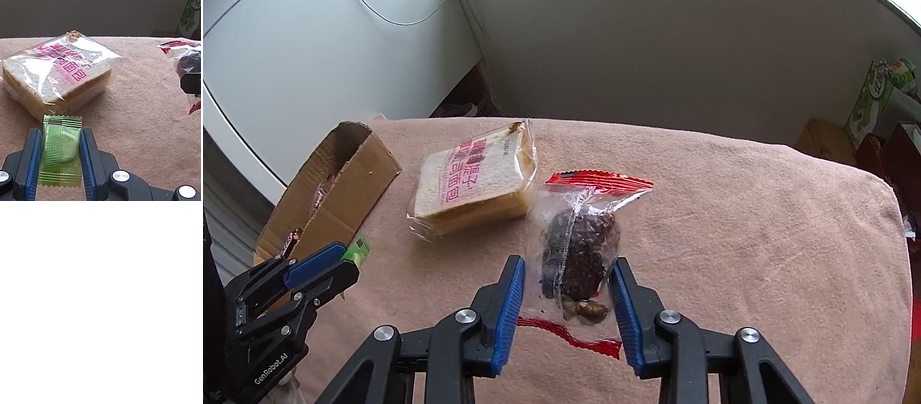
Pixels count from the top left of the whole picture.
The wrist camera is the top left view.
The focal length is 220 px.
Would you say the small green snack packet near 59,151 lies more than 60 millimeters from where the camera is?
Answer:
Yes.
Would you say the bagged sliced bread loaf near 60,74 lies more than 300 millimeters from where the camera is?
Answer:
No.
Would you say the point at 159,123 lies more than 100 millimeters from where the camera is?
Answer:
Yes.
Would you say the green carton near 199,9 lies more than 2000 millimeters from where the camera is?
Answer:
No.
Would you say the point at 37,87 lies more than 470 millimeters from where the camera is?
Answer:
No.
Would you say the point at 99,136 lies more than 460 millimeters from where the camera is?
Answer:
No.
